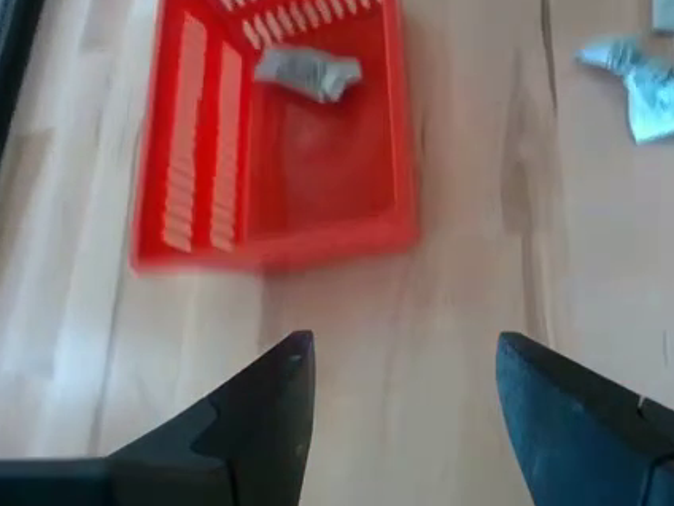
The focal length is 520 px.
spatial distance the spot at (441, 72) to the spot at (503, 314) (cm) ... 11.4
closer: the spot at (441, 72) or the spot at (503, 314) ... spot at (503, 314)
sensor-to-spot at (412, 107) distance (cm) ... 23.3
